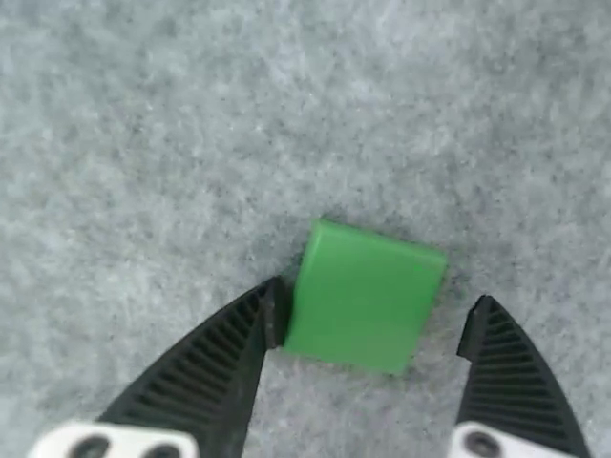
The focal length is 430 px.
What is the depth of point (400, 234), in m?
0.118
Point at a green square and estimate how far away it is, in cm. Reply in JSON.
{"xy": [366, 288], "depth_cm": 11.5}
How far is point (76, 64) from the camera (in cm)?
9.9
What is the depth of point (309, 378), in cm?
12.5
